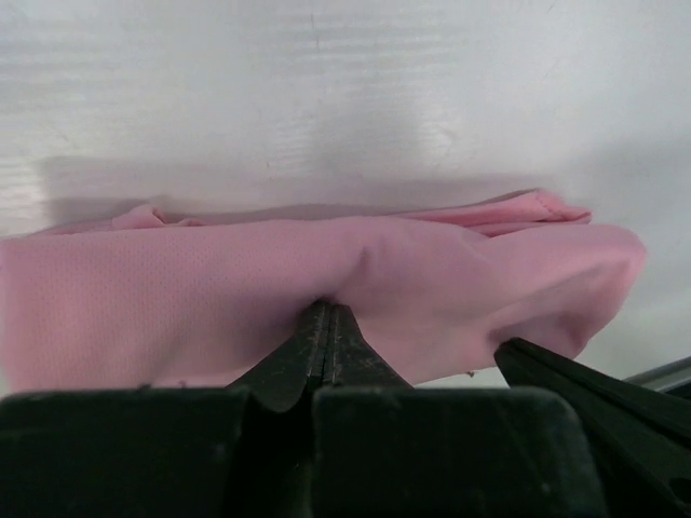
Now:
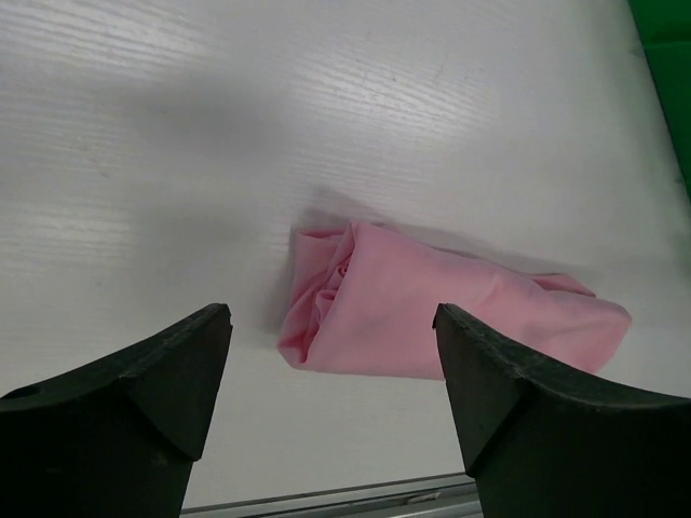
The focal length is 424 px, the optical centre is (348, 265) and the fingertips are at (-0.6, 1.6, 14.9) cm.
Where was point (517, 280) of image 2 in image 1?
[416, 232]
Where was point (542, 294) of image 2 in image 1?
[469, 247]
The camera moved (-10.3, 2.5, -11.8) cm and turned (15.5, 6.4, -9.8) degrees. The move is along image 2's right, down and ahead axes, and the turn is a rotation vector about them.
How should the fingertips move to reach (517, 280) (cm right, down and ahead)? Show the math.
Same point in image 1: (416, 232)
Lens distortion: small
Without the rotation = (416, 232) rotated by (-15.5, -6.4, 9.8) degrees = (364, 355)
Parallax in x = 364 - 517 = -153 px
Pixels from centre = 364 - 348 = 16 px
Depth = (focal length · move right - pixels from centre · move ahead) / parallax = (424 · (-10.3) - 16 · (-11.8)) / (-153) = (-4367.2 - (-188.8)) / (-153) = -4178.4 / (-153) = 27.3 cm
Right of the camera = (x - centre x) · depth / focal length = (517 - 348) · 27.3 / 424 = 10.9 cm
Down from the camera = (y - centre y) · depth / focal length = (280 - 265) · 27.3 / 424 = 1.0 cm
Offset = (right, down, depth) - fingertips = (10.9, 1.0, 27.3) - (-0.6, 1.6, 14.9) = (11.5, -0.6, 12.4) cm
Between the fingers? no
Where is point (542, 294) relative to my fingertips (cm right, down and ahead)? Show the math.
Same point in image 1: (469, 247)
Lens distortion: small
Without the rotation = (469, 247) rotated by (-15.5, -6.4, 9.8) degrees = (413, 379)
Parallax in x = 413 - 542 = -129 px
Pixels from centre = 413 - 348 = 65 px
Depth = (focal length · move right - pixels from centre · move ahead) / parallax = (424 · (-10.3) - 65 · (-11.8)) / (-129) = (-4367.2 - (-767)) / (-129) = -3600.2 / (-129) = 27.9 cm
Right of the camera = (x - centre x) · depth / focal length = (542 - 348) · 27.9 / 424 = 12.8 cm
Down from the camera = (y - centre y) · depth / focal length = (294 - 265) · 27.9 / 424 = 1.9 cm
Offset = (right, down, depth) - fingertips = (12.8, 1.9, 27.9) - (-0.6, 1.6, 14.9) = (13.4, 0.3, 13.0) cm
Between the fingers? no
